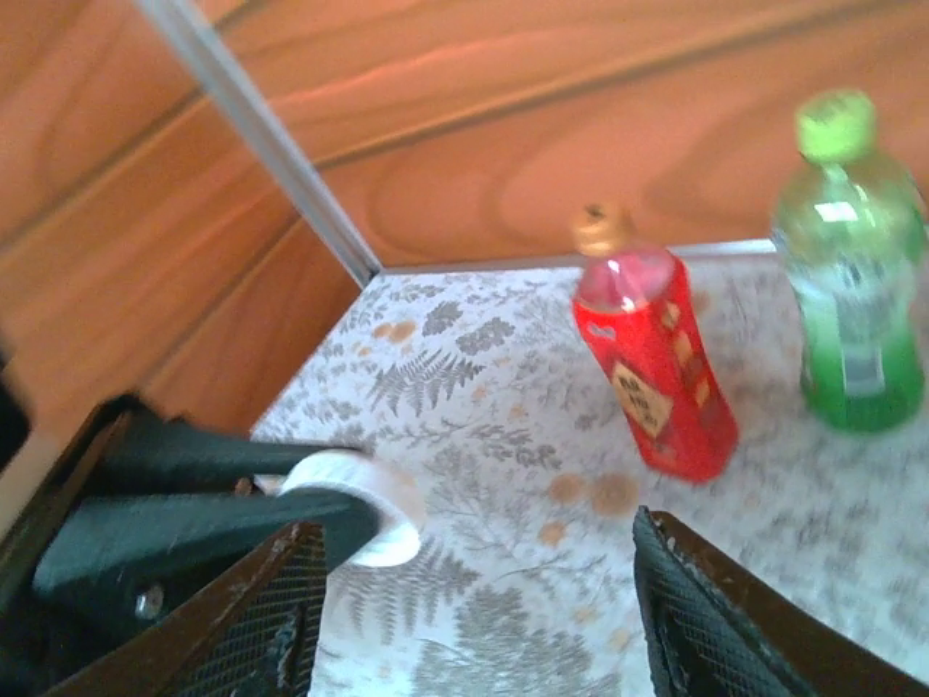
Query: Which direction would be a mistaken instruction for sliding from the red bottle @ (x=633, y=311) over to the green bottle @ (x=849, y=225) in this image, right or left?
Result: left
Query: Tap the red bottle @ (x=633, y=311) on its side farthest from the green bottle @ (x=849, y=225). Does it scoot right or left as the camera sees it?
Result: right
